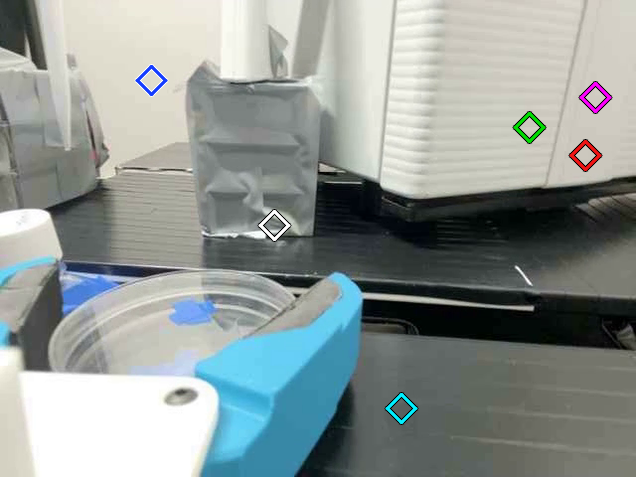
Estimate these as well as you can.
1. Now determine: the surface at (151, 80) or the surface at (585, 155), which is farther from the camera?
The surface at (151, 80).
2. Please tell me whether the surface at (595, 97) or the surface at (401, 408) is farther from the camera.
The surface at (595, 97).
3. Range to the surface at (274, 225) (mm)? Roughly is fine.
335 mm.
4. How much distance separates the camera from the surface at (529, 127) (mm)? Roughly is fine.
314 mm.
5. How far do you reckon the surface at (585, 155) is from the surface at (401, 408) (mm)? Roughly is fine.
298 mm.
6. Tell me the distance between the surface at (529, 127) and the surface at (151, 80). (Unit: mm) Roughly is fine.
814 mm.
